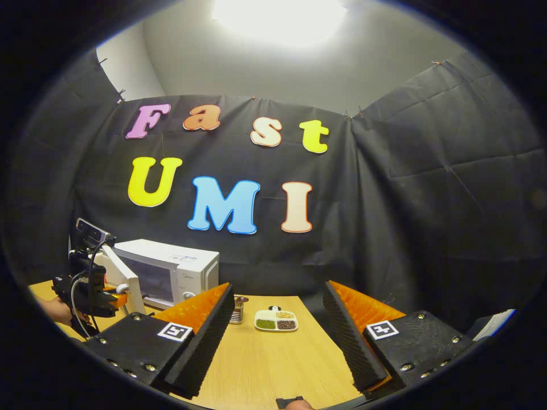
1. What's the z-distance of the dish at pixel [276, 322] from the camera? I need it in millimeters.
The camera is 525 millimeters from the dish at pixel [276, 322].
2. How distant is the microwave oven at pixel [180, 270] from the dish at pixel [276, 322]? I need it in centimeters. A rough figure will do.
My estimate is 39 centimeters.
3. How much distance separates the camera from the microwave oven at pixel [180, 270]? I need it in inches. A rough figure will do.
Maybe 18 inches.
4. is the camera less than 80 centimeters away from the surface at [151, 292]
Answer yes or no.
Yes
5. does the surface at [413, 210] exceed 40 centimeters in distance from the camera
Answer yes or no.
Yes
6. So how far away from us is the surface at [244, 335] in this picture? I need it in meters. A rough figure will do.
The depth is 0.44 meters.
